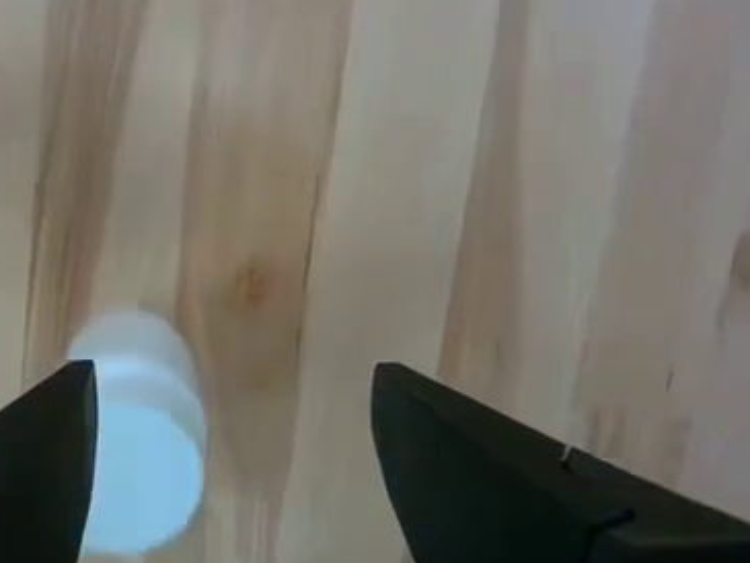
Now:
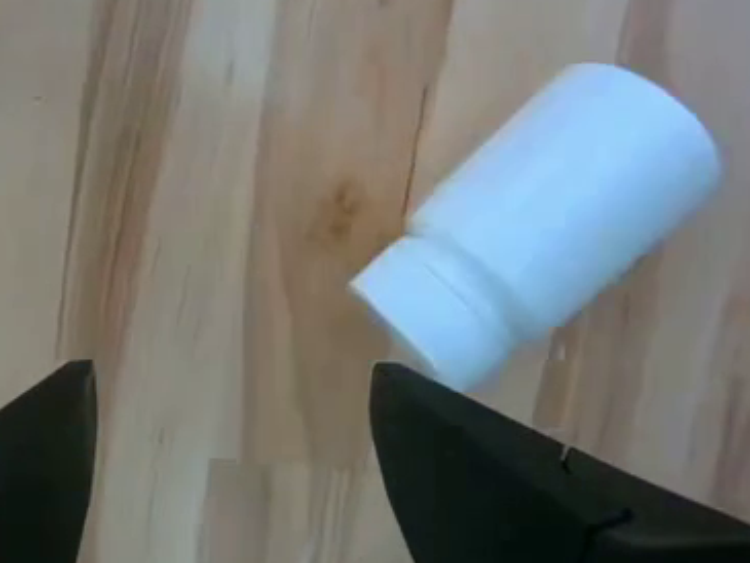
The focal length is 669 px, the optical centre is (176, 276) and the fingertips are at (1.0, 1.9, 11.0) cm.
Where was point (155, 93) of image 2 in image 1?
[93, 196]
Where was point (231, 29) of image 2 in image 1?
[153, 143]
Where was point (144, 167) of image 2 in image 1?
[87, 255]
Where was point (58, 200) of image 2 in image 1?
[17, 276]
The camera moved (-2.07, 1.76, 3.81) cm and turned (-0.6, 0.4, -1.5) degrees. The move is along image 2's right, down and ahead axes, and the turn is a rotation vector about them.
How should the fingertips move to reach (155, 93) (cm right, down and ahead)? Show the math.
Same point in image 1: (93, 196)
Lens distortion: small
With the camera's turn undone = (93, 196) rotated by (0.6, -0.4, 1.5) degrees = (90, 187)
Disparity in y = 187 − 93 = 94 px
Pixels from centre = 187 − 276 = -89 px
Depth = (focal length × move down − pixels from centre × move ahead) ÷ disparity = (669 × 1.76 − (-89) × 3.81) ÷ 94 = (1177.44 − (-339.09)) ÷ 94 = 1516.53 ÷ 94 = 16.1 cm
Right of the camera = (x − centre x) × depth ÷ focal length = (155 − 176) × 16.1 ÷ 669 = -0.5 cm
Down from the camera = (y − centre y) × depth ÷ focal length = (93 − 276) × 16.1 ÷ 669 = -4.4 cm
Offset = (right, down, depth) − fingertips = (-0.5, -4.4, 16.1) − (1.0, 1.9, 11.0) = (-1.5, -6.3, 5.1) cm
If I closed now, would that point be between the fingertips? no
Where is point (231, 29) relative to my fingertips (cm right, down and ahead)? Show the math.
Same point in image 1: (153, 143)
Lens distortion: small
With the camera's turn undone = (153, 143) rotated by (0.6, -0.4, 1.5) degrees = (152, 135)
Disparity in y = 135 − 29 = 106 px
Pixels from centre = 135 − 276 = -141 px
Depth = (focal length × move down − pixels from centre × move ahead) ÷ disparity = (669 × 1.76 − (-141) × 3.81) ÷ 106 = (1177.44 − (-537.21)) ÷ 106 = 1714.65 ÷ 106 = 16.2 cm
Right of the camera = (x − centre x) × depth ÷ focal length = (231 − 176) × 16.2 ÷ 669 = 1.3 cm
Down from the camera = (y − centre y) × depth ÷ focal length = (29 − 276) × 16.2 ÷ 669 = -6.0 cm
Offset = (right, down, depth) − fingertips = (1.3, -6.0, 16.2) − (1.0, 1.9, 11.0) = (0.3, -7.9, 5.2) cm
If I closed now, would that point be between the fingertips? no
